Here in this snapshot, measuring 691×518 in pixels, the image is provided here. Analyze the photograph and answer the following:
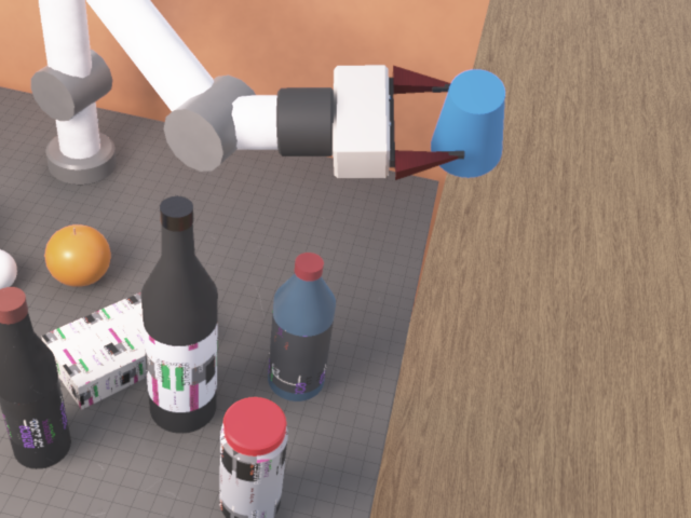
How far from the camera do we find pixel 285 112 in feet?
2.872

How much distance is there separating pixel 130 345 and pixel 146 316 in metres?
0.157

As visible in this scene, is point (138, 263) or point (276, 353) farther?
point (138, 263)

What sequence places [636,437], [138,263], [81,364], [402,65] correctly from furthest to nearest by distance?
1. [636,437]
2. [402,65]
3. [138,263]
4. [81,364]

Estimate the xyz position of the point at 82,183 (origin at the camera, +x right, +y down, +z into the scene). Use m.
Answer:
(-0.382, -0.109, 1.224)

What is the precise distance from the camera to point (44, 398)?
0.824 m

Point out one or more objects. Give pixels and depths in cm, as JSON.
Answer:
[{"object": "cup", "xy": [472, 123], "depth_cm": 86.3}, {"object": "bottle", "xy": [27, 385], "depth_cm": 79.9}]

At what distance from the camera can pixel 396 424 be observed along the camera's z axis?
1.799m

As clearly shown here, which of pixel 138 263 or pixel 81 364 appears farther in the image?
pixel 138 263

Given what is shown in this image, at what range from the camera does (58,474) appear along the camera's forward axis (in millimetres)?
891

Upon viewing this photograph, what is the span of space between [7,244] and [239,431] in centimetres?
52.5

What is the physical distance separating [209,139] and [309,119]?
0.105m

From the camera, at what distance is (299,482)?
91.6cm

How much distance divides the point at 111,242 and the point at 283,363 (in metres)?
0.348

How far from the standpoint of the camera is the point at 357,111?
884 millimetres

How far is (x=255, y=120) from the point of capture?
88.4 centimetres

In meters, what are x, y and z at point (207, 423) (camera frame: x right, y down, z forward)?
(-0.156, 0.187, 0.958)

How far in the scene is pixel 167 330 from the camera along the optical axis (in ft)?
2.709
